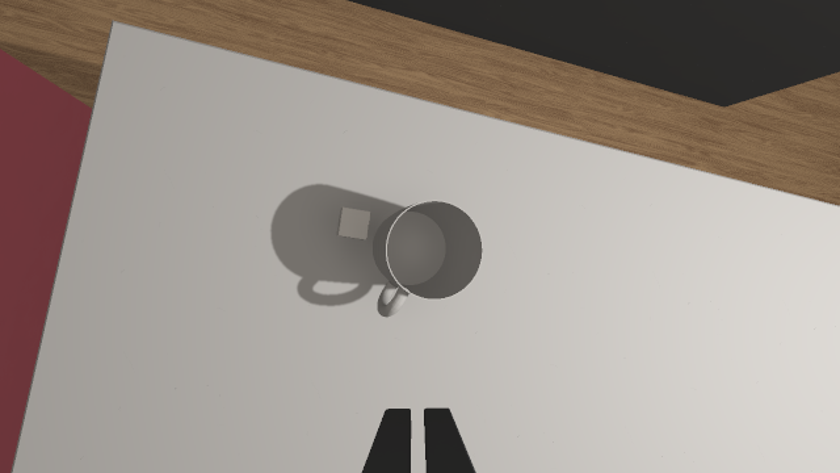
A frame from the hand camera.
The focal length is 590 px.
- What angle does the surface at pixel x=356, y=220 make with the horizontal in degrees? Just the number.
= 0
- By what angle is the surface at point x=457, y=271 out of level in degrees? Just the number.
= 88
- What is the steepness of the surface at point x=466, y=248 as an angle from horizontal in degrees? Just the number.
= 89
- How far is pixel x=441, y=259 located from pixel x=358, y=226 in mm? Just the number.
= 91
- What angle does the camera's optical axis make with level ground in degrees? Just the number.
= 78
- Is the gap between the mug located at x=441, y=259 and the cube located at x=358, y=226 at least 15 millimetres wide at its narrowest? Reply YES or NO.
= NO
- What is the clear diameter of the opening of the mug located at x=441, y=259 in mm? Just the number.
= 77
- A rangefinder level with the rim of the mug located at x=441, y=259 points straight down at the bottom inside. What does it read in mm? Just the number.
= 103
